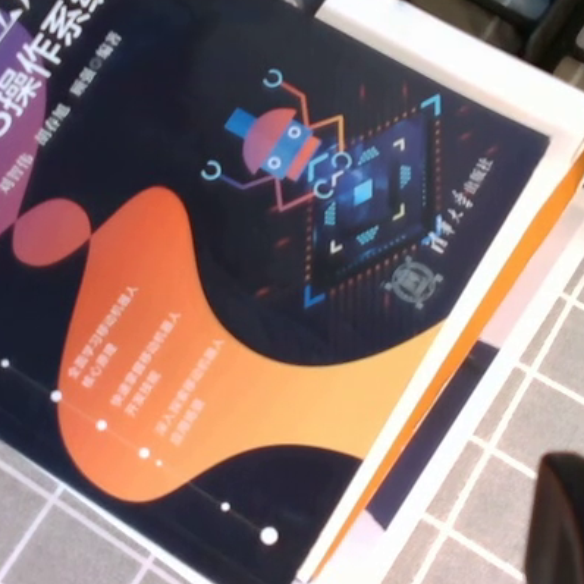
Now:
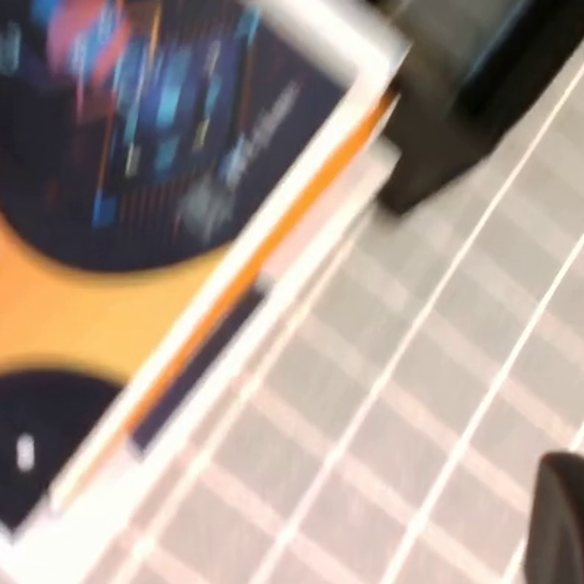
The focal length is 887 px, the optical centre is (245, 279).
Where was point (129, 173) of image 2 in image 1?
[334, 265]
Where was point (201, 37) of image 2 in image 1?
[387, 126]
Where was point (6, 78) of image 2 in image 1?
[211, 201]
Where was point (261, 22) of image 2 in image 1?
[444, 102]
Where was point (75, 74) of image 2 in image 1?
[272, 186]
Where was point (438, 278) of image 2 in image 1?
out of view
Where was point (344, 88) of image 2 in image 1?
[537, 151]
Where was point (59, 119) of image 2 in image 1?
[263, 224]
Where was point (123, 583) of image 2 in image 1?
out of view
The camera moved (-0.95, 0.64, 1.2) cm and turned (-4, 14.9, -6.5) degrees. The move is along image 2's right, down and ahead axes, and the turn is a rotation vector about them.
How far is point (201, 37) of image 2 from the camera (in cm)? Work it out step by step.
In image 1: (387, 126)
Lens distortion: small
Corrected for the turn = (387, 126) rotated by (4, -14.9, 6.5) degrees = (176, 67)
Shift in y = 67 - 37 = 30 px
Pixels from centre = 67 - 279 = -212 px
Depth = (focal length * move down - pixels from centre * move ahead) / shift = (887 * 0.64 - (-212) * 1.2) / 30 = (567.68 - (-254.4)) / 30 = 822.08 / 30 = 27.4 cm
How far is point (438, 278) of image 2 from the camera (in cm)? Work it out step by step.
In image 1: out of view, so can't triangulate
Depth by eye ~ 43.2 cm
